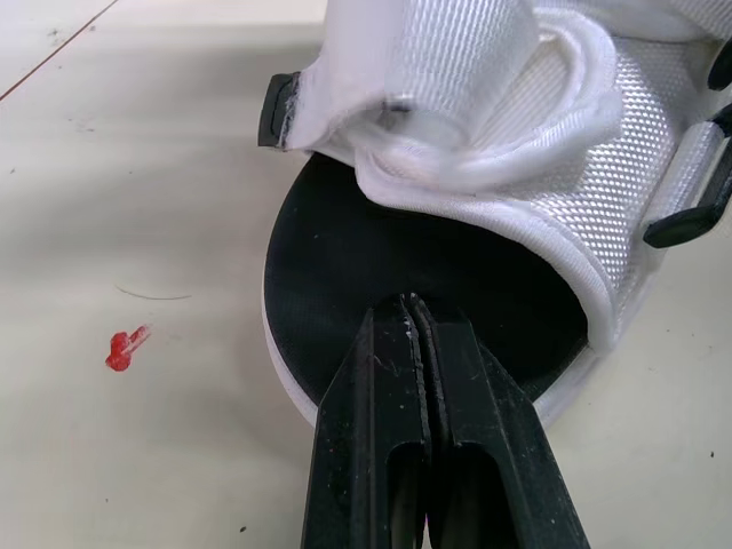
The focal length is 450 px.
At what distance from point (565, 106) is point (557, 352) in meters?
0.051

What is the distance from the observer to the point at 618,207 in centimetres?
8.9

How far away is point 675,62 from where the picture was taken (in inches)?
3.97

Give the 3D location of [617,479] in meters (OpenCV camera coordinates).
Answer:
(0.055, 0.047, 0.100)

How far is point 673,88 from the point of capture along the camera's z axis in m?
0.100

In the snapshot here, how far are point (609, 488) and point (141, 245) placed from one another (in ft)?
0.517

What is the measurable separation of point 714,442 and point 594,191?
69 millimetres

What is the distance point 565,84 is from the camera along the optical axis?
0.276 ft

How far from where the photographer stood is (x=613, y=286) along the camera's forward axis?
0.090 metres

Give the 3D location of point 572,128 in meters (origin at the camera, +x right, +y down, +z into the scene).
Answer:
(0.036, -0.025, 0.079)

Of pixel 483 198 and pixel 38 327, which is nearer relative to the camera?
pixel 483 198

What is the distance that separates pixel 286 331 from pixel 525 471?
0.062 meters

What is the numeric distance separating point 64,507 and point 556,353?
0.119 metres

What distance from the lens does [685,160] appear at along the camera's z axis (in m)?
0.089

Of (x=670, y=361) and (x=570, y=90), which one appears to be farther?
(x=670, y=361)

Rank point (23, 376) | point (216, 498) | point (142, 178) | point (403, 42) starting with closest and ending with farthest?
1. point (403, 42)
2. point (216, 498)
3. point (23, 376)
4. point (142, 178)

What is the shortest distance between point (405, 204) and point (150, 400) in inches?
3.45

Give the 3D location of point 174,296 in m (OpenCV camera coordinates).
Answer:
(-0.062, 0.008, 0.142)

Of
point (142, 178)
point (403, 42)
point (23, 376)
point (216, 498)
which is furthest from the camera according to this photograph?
point (142, 178)

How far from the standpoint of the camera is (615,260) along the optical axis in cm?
8.9

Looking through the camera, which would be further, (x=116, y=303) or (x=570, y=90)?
(x=116, y=303)

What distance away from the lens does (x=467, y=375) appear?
65 millimetres

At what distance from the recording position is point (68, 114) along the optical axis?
219mm
